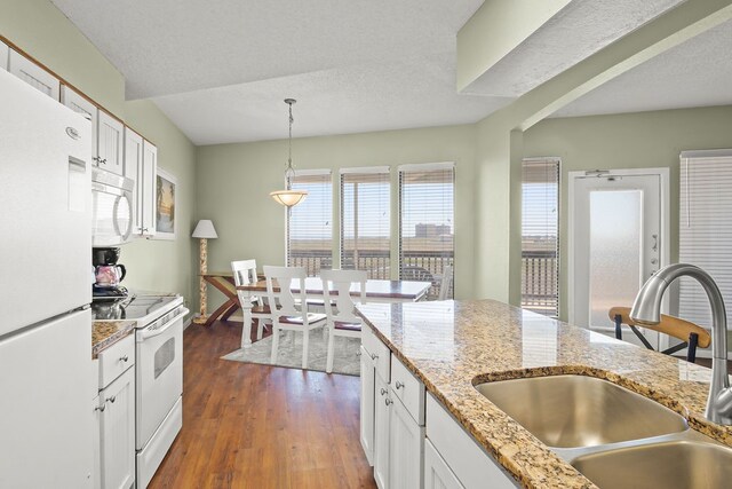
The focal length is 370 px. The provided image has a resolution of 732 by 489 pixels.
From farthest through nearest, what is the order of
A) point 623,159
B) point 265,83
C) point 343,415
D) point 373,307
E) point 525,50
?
point 623,159 > point 265,83 > point 343,415 > point 373,307 > point 525,50

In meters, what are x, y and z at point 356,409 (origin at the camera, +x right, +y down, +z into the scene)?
(-0.07, 1.19, 2.69)

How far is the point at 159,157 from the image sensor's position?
169 inches

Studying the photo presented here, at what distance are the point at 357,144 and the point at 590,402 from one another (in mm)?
4577

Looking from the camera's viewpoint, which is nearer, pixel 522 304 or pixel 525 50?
pixel 525 50

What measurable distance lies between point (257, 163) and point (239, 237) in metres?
1.15

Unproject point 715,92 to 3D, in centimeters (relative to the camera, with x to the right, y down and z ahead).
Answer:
(341, -149, 364)

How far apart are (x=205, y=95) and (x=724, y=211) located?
5.59 m

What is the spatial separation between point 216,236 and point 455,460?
5169 millimetres

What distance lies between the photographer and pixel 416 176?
5.05 m

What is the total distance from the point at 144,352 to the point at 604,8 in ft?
8.00

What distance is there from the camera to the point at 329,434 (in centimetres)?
234

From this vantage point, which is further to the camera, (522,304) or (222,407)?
(522,304)

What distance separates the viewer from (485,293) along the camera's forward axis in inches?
180

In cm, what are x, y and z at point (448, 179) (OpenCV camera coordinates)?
(111, -87, 497)

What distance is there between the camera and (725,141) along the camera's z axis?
4.01 meters

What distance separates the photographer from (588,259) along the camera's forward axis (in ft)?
14.1

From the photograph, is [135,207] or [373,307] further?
[135,207]

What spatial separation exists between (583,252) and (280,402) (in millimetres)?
3677

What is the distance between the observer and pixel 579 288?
4336mm

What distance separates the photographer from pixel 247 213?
18.3ft

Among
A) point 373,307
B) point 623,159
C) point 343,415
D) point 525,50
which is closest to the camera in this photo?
point 525,50

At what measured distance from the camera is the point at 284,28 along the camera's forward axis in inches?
89.2
